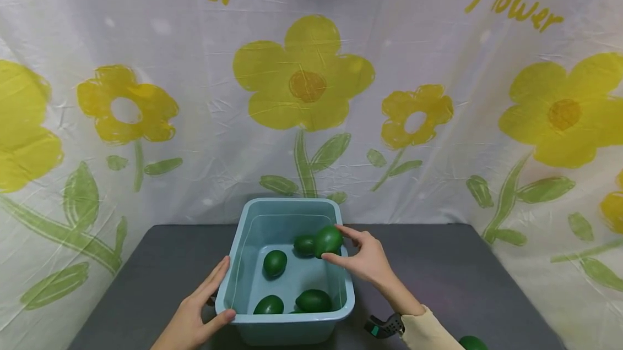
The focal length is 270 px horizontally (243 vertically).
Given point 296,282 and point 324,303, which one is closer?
point 324,303

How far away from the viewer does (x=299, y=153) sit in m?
0.651

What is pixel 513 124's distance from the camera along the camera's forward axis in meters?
0.623

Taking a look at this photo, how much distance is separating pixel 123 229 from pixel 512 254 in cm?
98.4

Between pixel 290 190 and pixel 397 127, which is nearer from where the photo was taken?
pixel 397 127

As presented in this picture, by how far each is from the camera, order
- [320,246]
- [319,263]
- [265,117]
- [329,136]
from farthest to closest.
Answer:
[319,263]
[329,136]
[265,117]
[320,246]

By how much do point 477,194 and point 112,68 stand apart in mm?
937

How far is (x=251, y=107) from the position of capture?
0.557 meters

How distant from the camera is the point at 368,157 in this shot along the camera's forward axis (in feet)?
2.210

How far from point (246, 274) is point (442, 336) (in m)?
0.449

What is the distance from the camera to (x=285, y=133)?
60.1 cm

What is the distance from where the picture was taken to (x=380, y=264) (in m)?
0.465

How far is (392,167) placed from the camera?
27.50 inches

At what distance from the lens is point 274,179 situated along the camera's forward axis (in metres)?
0.707

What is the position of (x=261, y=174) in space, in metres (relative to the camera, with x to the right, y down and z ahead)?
(-0.129, -0.001, 0.686)

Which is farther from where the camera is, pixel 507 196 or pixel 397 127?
pixel 507 196

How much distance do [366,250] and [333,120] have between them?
317 millimetres

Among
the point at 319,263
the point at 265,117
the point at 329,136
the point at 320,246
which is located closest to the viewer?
the point at 320,246

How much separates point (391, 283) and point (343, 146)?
35.9cm

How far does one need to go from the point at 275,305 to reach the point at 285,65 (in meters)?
0.535

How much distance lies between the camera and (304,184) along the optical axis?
2.424ft

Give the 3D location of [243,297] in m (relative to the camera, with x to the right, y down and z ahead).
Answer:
(-0.153, 0.307, 0.611)

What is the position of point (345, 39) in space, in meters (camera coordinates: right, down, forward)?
(0.063, -0.274, 0.477)
